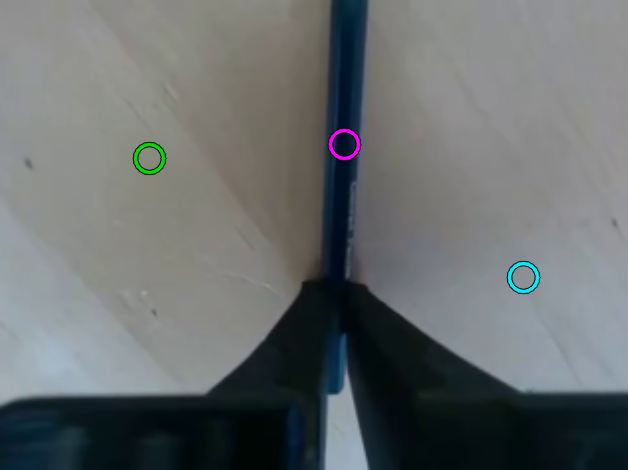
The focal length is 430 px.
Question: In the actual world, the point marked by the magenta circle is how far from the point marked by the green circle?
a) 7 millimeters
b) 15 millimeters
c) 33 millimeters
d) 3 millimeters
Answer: c

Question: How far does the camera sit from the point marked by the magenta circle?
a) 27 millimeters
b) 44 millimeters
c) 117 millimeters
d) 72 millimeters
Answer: d

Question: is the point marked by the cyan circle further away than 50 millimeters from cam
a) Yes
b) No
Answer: a

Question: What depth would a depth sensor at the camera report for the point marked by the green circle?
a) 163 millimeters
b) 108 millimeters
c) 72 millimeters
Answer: c

